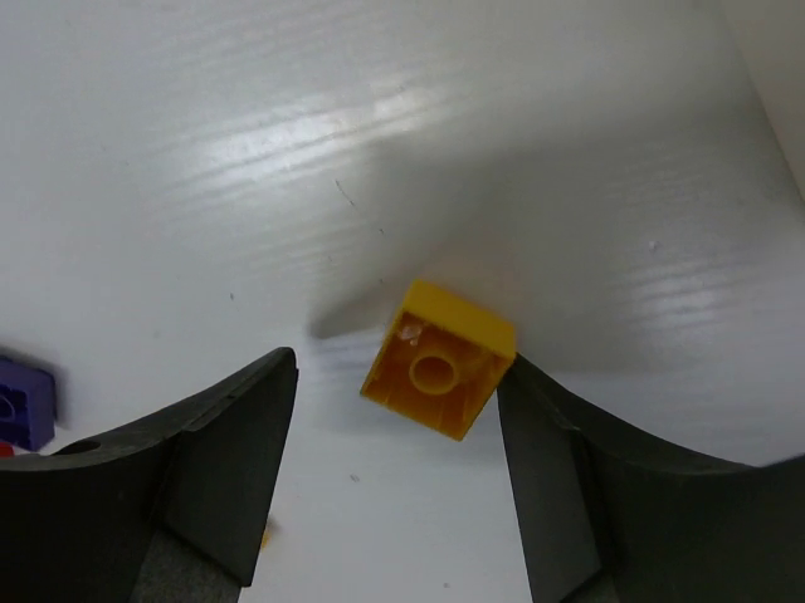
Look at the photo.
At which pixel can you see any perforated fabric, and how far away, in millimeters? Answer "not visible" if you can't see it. not visible
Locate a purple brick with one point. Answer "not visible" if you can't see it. 25,402
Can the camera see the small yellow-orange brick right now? yes
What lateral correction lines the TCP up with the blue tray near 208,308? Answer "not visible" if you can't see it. not visible
